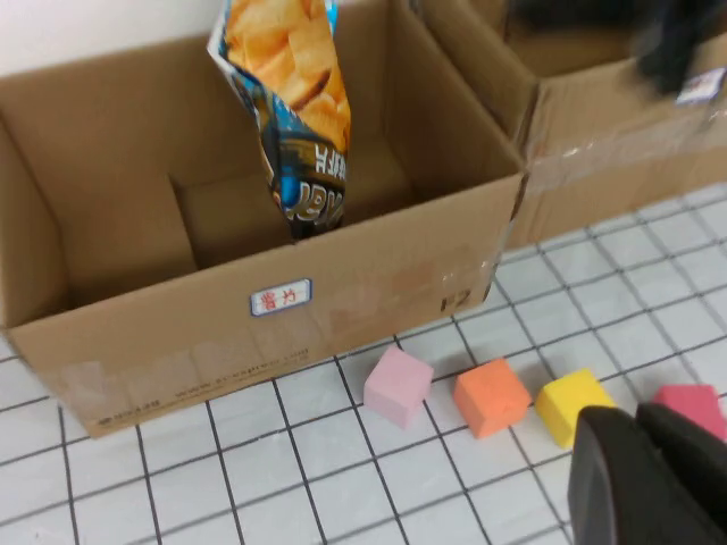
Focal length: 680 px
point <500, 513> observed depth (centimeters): 45
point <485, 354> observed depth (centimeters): 52
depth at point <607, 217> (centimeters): 59
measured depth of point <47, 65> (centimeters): 48
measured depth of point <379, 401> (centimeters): 47
